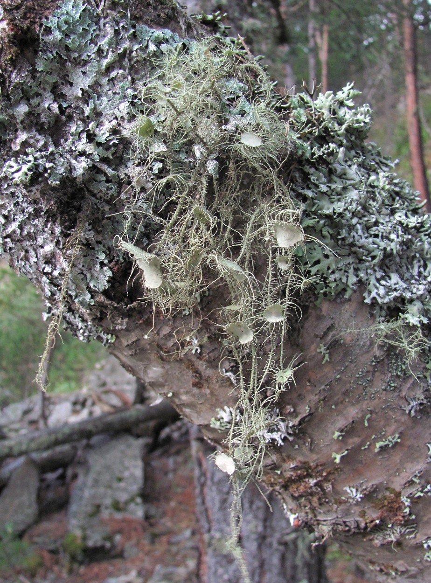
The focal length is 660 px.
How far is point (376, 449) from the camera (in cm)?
25.0
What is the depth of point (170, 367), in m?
0.249
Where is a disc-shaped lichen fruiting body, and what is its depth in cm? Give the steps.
Pixel: (145, 264)
Edge pixels: (121, 239), (161, 284)
Size in pixels = √((161 - 121)² + (284 - 239)²) = 60 px
Real size ≈ 2.0 cm
Distance = focal length · real size / size in pixels = 660 · 2.0 / 60 = 22.0 cm
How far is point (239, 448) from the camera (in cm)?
23.6
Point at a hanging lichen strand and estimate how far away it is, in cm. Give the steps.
Pixel: (219, 214)
Edge pixels: (191, 42), (258, 473)
Size in pixels = √((258 - 191)² + (473 - 42)²) = 436 px
Real size ≈ 15.0 cm
Distance = focal length · real size / size in pixels = 660 · 15.0 / 436 = 22.7 cm
